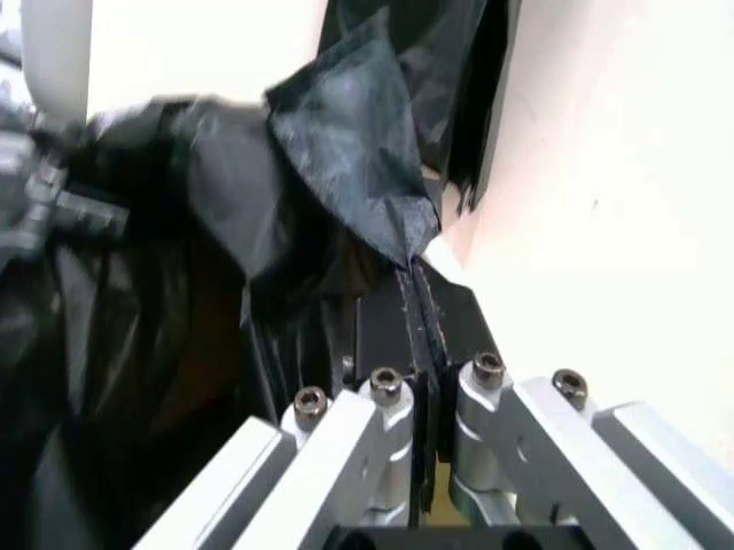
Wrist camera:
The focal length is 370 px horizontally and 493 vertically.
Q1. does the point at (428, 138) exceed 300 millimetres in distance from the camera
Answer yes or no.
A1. yes

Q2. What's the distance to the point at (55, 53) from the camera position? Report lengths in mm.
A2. Approximately 873 millimetres.

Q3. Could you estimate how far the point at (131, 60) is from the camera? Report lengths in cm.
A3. 59.8 centimetres.

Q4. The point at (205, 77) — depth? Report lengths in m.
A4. Somewhere near 0.558 metres.

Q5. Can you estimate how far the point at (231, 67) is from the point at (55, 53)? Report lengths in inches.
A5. Somewhere around 25.6 inches.

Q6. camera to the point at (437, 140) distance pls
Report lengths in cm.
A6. I'd estimate 43.6 centimetres.

